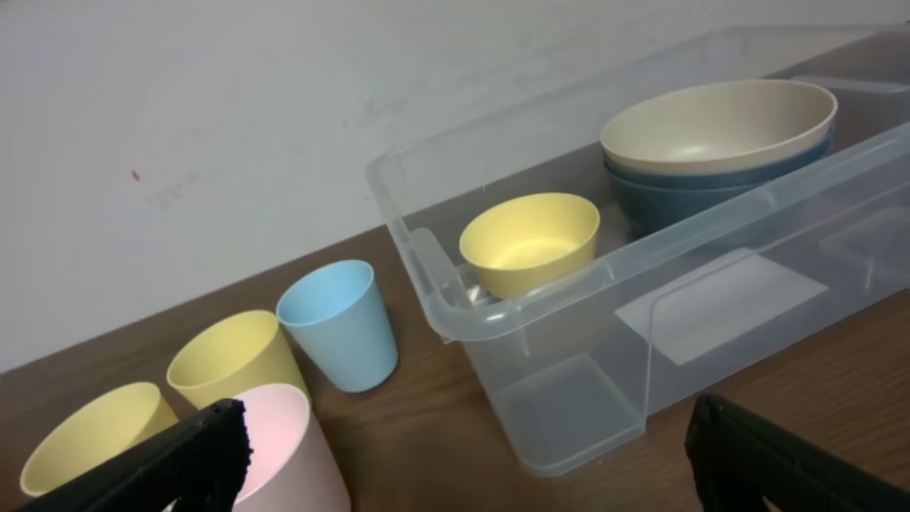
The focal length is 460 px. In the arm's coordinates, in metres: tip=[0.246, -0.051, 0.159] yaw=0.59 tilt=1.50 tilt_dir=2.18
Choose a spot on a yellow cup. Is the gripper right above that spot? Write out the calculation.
Yellow cup: pixel (526, 242)
Where the gripper would land: below the picture
Gap right in the picture ~ 0.028 m
Gap up in the picture ~ 0.327 m
Picture right, in the arm's axes = (cos(yaw), sin(yaw)) = (cos(0.59), sin(0.59)) = (0.831, 0.556)
Picture up, in the arm's axes = (-sin(yaw), cos(yaw)) = (-0.556, 0.831)
Move = gap right * picture right + gap up * picture up = 0.028 * (0.831, 0.556) + 0.327 * (-0.556, 0.831) = (-0.159, 0.287) m
Goal = tip + move = (0.246, -0.051) + (-0.159, 0.287) = (0.087, 0.236) m
Distance to move = sqrt((-0.159)**2 + 0.287**2) = 0.328 m
Lined up (within 0.02 m)? 0.328 >= 0.02, so no
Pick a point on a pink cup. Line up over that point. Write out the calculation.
Pink cup: pixel (295, 482)
Where the gripper would land: below the picture
Gap right in the picture ~ -0.107 m
Gap up in the picture ~ 0.068 m
Picture right, in the arm's axes = (cos(yaw), sin(yaw)) = (cos(0.59), sin(0.59)) = (0.831, 0.556)
Picture up, in the arm's axes = (-sin(yaw), cos(yaw)) = (-0.556, 0.831)
Move = gap right * picture right + gap up * picture up = -0.107 * (0.831, 0.556) + 0.068 * (-0.556, 0.831) = (-0.127, -0.003) m
Goal = tip + move = (0.246, -0.051) + (-0.127, -0.003) = (0.119, -0.054) m
Distance to move = sqrt((-0.127)**2 + (-0.003)**2) = 0.127 m
Lined up before moving (within 0.02 m)? 0.127 >= 0.02, so no
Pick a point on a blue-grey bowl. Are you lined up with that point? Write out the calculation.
Blue-grey bowl: pixel (734, 179)
Where the gripper would land: below the picture
Gap right in the picture ~ 0.172 m
Gap up in the picture ~ 0.232 m
Picture right, in the arm's axes = (cos(yaw), sin(yaw)) = (cos(0.59), sin(0.59)) = (0.831, 0.556)
Picture up, in the arm's axes = (-sin(yaw), cos(yaw)) = (-0.556, 0.831)
Move = gap right * picture right + gap up * picture up = 0.172 * (0.831, 0.556) + 0.232 * (-0.556, 0.831) = (0.014, 0.288) m
Goal = tip + move = (0.246, -0.051) + (0.014, 0.288) = (0.260, 0.237) m
Distance to move = sqrt(0.014**2 + 0.288**2) = 0.288 m
Lined up (within 0.02 m)? 0.288 >= 0.02, so no
